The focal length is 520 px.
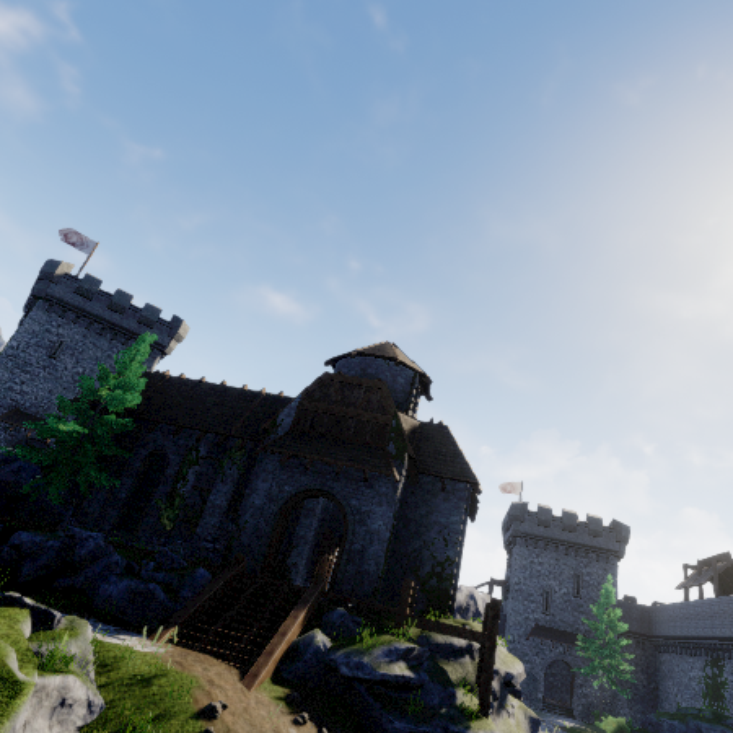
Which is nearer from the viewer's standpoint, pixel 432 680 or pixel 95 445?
pixel 432 680

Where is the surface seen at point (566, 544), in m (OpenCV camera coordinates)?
(20.33, 17.89, 52.56)

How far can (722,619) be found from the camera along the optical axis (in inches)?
1455

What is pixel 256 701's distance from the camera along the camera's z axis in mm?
13491

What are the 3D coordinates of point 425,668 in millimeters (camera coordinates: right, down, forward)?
(1981, 9362, 17109)

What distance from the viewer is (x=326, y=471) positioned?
918 inches

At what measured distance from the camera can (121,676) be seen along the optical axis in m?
12.3

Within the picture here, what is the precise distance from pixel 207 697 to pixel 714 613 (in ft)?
133

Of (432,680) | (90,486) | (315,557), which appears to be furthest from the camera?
(315,557)

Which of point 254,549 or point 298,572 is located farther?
point 298,572

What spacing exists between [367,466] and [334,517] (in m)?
12.8

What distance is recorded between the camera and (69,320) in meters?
44.2

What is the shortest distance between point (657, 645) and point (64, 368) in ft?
189

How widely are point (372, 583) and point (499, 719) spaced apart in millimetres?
6489

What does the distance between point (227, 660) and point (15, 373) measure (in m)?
35.2

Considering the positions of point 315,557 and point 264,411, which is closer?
point 264,411

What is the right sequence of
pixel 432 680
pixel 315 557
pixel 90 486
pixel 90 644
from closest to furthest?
pixel 90 644
pixel 432 680
pixel 90 486
pixel 315 557

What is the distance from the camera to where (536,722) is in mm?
21659

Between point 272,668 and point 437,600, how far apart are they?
10126mm

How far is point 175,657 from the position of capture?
46.5 ft

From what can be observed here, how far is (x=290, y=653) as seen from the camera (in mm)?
15994

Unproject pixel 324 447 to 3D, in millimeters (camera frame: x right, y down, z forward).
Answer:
(-1650, 3460, 23390)

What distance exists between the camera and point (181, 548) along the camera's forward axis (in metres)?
25.6
